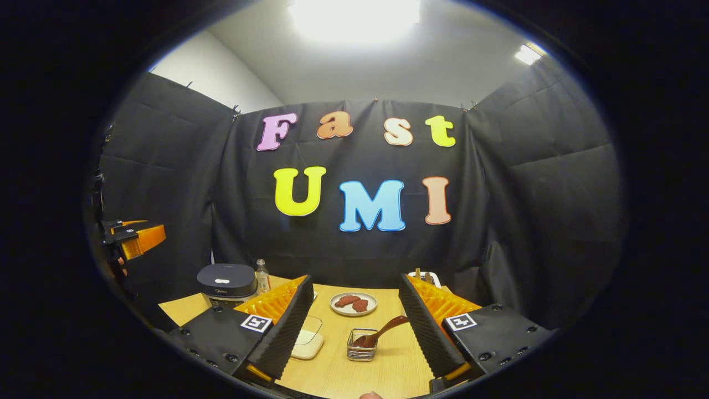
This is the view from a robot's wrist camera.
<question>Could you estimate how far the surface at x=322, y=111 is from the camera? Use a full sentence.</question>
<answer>The surface at x=322, y=111 sits 107.0 cm from the camera.</answer>
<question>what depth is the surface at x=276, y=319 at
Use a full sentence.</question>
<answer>From the lens, the surface at x=276, y=319 is about 7.1 cm away.</answer>
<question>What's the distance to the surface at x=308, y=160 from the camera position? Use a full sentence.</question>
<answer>Looking through the camera, the surface at x=308, y=160 is about 100.1 cm away.</answer>
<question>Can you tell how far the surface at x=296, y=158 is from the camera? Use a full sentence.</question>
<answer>The surface at x=296, y=158 is at a depth of 100.5 cm.</answer>
